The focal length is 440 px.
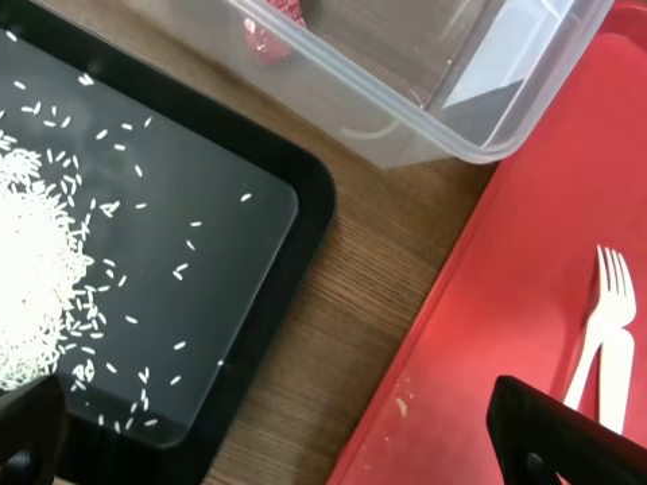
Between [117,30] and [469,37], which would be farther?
[469,37]

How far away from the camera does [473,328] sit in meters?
0.284

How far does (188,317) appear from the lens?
0.773 ft

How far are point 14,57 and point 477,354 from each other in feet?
1.032

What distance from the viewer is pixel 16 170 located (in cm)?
21.0

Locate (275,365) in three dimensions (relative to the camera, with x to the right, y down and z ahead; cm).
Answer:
(-2.8, 7.2, 25.3)

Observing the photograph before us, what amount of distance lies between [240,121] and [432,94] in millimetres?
129

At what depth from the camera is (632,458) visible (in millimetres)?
65

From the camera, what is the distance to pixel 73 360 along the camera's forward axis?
21.9cm

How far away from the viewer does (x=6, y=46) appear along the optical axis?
209 mm

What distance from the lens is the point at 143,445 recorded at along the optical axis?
0.229 metres

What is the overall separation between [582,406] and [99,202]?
0.331 m

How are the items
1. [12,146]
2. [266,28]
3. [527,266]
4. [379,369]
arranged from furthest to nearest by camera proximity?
1. [527,266]
2. [379,369]
3. [12,146]
4. [266,28]

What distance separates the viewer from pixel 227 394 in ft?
0.752

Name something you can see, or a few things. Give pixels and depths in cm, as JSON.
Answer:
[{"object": "black tray", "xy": [240, 270], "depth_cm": 24.3}]

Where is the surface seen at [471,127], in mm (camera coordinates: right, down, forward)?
(65, -51, 202)

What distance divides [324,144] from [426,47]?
0.295 ft

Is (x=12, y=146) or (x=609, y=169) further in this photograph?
(x=609, y=169)
